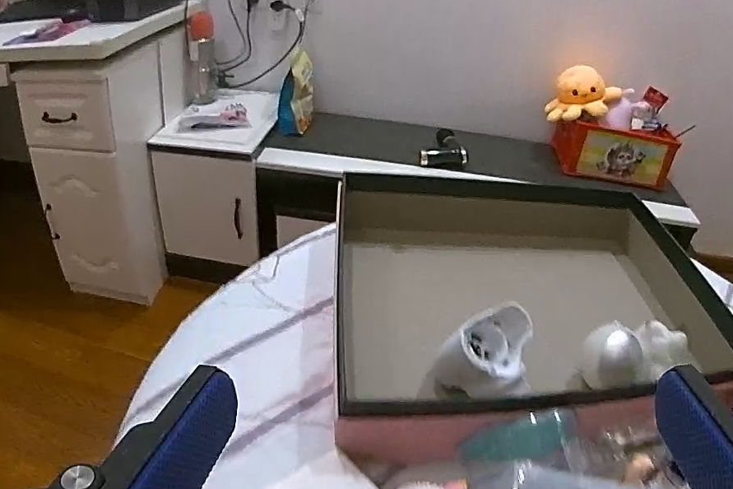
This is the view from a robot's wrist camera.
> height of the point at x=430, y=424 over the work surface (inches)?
approx. 1.5 in
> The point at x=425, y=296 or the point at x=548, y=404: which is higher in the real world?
the point at x=548, y=404
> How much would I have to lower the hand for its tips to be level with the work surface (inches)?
approx. 6.1 in
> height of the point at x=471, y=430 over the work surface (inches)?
approx. 1.2 in
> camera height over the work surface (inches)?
approx. 9.9 in
